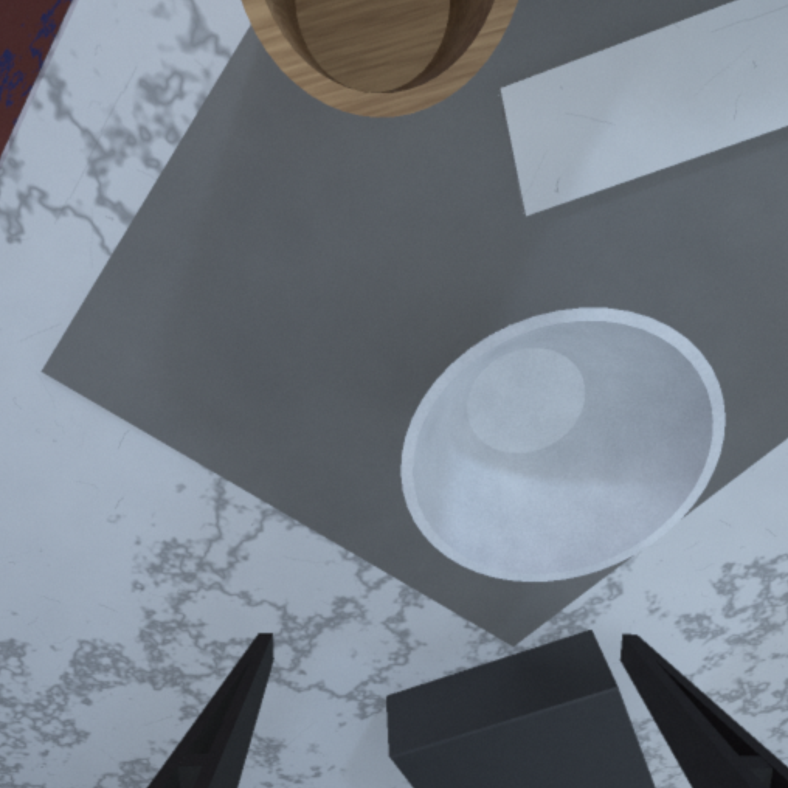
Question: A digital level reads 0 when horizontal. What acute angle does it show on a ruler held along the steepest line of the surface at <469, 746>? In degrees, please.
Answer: 0°.

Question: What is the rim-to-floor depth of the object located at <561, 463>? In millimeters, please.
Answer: 37 mm.

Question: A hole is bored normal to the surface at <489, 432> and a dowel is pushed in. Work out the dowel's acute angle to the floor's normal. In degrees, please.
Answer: 0°.

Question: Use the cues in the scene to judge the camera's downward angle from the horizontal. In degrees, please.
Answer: 63°.

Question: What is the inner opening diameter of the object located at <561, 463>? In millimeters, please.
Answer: 85 mm.

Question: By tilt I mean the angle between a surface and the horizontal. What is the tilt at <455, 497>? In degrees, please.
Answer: 59°.

